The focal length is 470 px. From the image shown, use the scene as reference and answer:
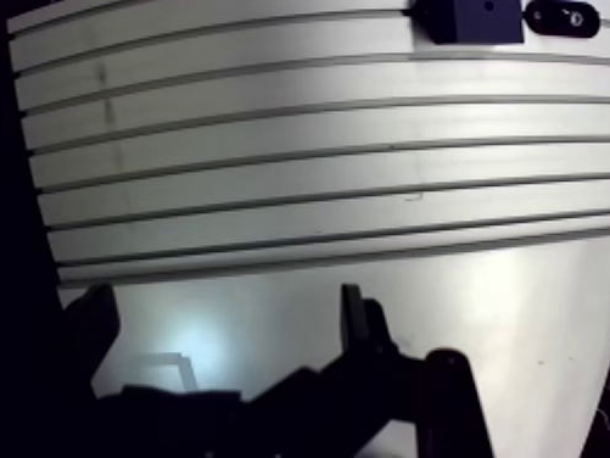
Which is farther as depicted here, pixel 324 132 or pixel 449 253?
pixel 449 253

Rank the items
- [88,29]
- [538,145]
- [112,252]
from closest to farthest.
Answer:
[88,29] < [538,145] < [112,252]

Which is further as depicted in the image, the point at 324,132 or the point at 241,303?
the point at 241,303

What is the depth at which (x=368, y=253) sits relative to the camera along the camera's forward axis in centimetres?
55.0

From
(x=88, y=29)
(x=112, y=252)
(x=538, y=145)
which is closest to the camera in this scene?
(x=88, y=29)

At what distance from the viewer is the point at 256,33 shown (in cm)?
46.5

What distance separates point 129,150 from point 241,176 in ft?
0.44

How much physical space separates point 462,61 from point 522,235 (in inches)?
9.09

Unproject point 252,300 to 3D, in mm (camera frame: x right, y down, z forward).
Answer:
(-63, 85, 556)

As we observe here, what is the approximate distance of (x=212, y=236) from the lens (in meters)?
0.54

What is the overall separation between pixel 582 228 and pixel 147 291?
22.42 inches

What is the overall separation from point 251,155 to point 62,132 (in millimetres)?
233

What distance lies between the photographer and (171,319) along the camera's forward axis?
564 millimetres

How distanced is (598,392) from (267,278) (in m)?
0.58

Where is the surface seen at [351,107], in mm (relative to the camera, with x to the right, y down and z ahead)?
(50, -133, 499)

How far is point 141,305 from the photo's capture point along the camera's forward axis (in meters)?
0.55

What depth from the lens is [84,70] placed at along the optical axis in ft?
1.54

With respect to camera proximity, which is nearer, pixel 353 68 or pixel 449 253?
pixel 353 68

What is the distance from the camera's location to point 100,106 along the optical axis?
1.595 feet

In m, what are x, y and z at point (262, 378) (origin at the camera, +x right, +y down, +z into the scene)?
(-0.057, 0.197, 0.595)

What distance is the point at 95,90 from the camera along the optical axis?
0.48 m

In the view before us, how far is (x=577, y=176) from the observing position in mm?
524

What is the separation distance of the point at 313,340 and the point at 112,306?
432 mm
